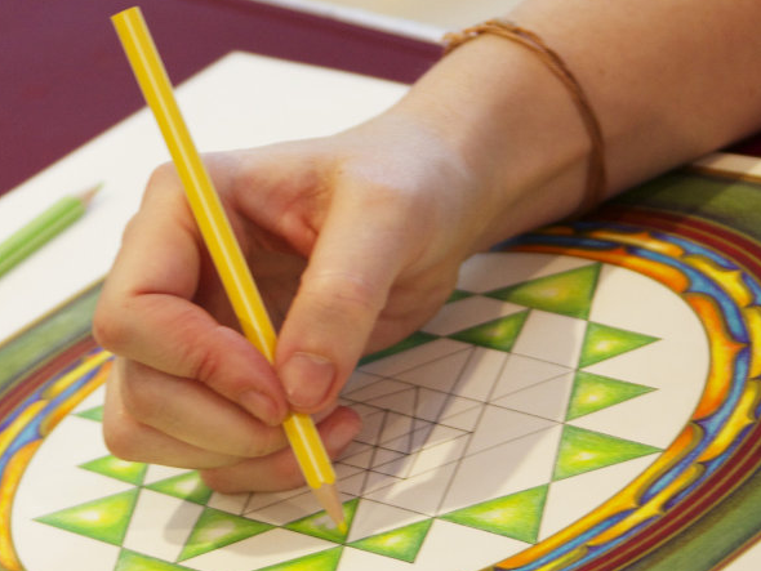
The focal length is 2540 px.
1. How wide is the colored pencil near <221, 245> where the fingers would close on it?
0.008 meters
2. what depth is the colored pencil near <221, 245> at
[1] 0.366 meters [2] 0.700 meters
2
